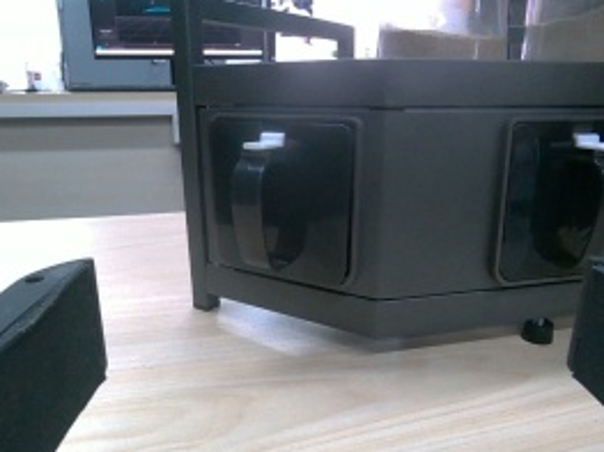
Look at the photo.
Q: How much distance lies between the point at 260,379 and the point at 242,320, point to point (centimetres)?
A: about 6.7 centimetres
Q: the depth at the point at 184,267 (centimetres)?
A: about 37.7 centimetres
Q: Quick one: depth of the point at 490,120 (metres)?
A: about 0.220 metres
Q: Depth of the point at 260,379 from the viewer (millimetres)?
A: about 221 millimetres
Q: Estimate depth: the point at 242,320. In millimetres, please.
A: about 285 millimetres
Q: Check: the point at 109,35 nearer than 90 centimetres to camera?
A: nope
